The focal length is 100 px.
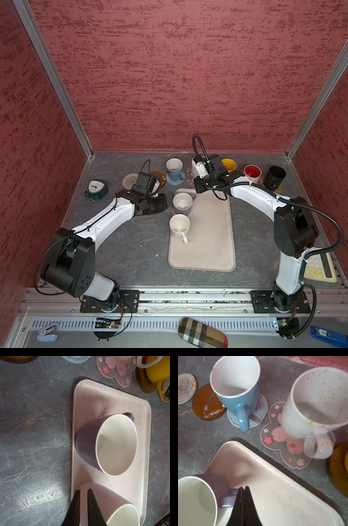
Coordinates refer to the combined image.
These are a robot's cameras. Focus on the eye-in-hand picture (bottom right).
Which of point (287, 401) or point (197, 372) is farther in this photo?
point (197, 372)

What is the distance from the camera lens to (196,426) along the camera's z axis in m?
0.23

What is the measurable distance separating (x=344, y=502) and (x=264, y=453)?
167 millimetres

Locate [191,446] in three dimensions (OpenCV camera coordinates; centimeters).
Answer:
(-19.1, 1.4, 22.1)

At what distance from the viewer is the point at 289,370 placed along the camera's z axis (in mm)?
282

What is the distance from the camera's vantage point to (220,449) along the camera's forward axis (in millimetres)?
209

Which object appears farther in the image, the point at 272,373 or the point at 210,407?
the point at 272,373

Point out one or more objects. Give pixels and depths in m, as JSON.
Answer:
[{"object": "beige tray", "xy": [277, 481], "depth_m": 0.214}, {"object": "grey-white mat", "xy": [261, 414], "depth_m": 0.242}]

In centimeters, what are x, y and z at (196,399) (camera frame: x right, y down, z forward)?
(-18.9, -11.3, 23.9)

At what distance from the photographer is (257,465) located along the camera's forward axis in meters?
0.22

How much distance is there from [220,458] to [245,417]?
12.5 centimetres

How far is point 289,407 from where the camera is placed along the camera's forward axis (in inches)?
6.33

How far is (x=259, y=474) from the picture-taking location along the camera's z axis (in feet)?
0.70

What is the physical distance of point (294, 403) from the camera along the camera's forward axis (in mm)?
148

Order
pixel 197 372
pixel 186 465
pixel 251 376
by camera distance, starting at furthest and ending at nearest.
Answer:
pixel 197 372 > pixel 186 465 > pixel 251 376

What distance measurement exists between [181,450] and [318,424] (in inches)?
11.83

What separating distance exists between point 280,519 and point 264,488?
0.189 ft

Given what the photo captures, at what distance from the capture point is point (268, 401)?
0.850 ft
